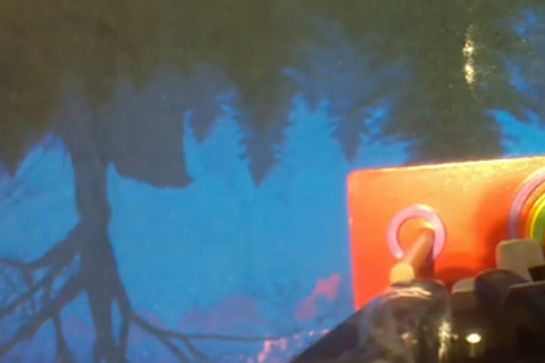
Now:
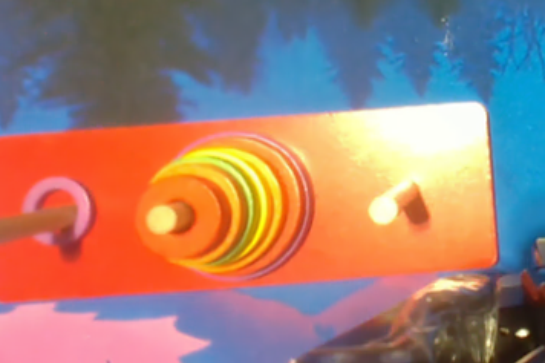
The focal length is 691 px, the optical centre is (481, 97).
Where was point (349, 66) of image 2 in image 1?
out of view
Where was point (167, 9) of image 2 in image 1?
[489, 56]
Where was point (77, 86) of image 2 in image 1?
[413, 124]
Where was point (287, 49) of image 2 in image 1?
out of view
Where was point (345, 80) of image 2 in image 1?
out of view
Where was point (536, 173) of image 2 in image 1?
out of view
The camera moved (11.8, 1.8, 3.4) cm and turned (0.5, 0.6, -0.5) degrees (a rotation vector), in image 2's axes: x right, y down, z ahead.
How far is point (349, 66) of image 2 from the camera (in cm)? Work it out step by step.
Match in image 1: out of view, so can't triangulate
Depth ≈ 26.0 cm
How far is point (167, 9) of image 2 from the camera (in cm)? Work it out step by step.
Match in image 1: (489, 56)
Lens distortion: small
Without the rotation = (489, 56) rotated by (-0.5, -0.6, 0.5) degrees = (482, 62)
Disparity in x = 482 − 167 = 315 px
Pixels from centre = 482 − 481 = 1 px
Depth = (focal length × move right − pixels from centre × move ahead) / disparity = (691 × 11.8 − 1 × 3.4) / 315 = (8153.8 − 3.4) / 315 = 8150.4 / 315 = 25.9 cm
